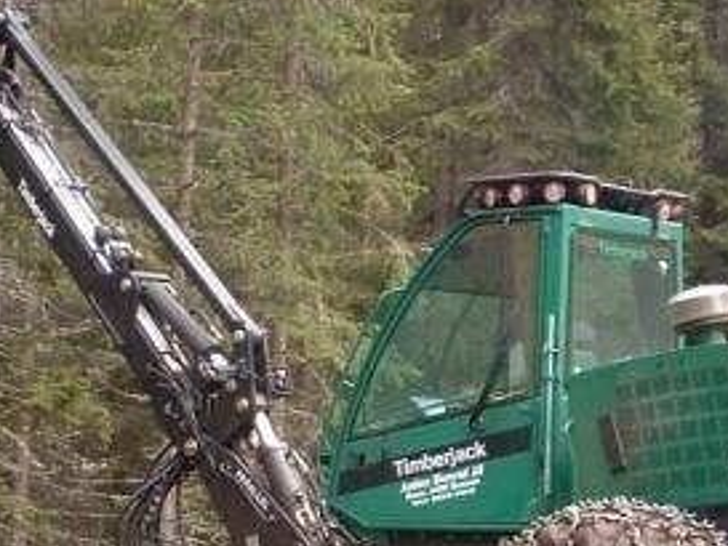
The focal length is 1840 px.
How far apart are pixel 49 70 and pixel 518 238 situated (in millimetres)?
2645

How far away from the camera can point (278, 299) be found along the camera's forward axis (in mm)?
17690

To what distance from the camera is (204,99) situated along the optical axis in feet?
60.8

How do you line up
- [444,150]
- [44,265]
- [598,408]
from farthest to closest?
[444,150], [44,265], [598,408]

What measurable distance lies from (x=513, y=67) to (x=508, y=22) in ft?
1.91

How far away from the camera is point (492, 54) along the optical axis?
2286 centimetres

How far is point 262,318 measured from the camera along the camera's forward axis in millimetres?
17330

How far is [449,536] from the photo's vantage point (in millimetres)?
9138

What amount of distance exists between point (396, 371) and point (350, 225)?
11689 mm

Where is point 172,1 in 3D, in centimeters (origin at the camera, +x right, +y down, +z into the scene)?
(-188, -267, 1841)

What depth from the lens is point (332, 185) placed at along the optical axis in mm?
18917

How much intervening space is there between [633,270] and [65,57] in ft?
37.3

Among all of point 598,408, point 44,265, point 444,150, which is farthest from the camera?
point 444,150

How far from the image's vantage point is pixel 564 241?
865 centimetres

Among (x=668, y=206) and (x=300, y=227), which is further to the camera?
(x=300, y=227)

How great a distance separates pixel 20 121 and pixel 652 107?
15.6m

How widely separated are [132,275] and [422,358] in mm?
1499

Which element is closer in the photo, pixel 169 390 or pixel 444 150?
pixel 169 390

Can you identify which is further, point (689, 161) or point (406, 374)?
point (689, 161)

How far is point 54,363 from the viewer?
62.0 ft

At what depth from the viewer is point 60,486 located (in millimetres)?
19370

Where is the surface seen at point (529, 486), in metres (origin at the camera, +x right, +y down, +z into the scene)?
(0.78, 1.01, 8.67)

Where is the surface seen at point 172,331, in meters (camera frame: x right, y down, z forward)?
(-0.94, 0.29, 9.11)
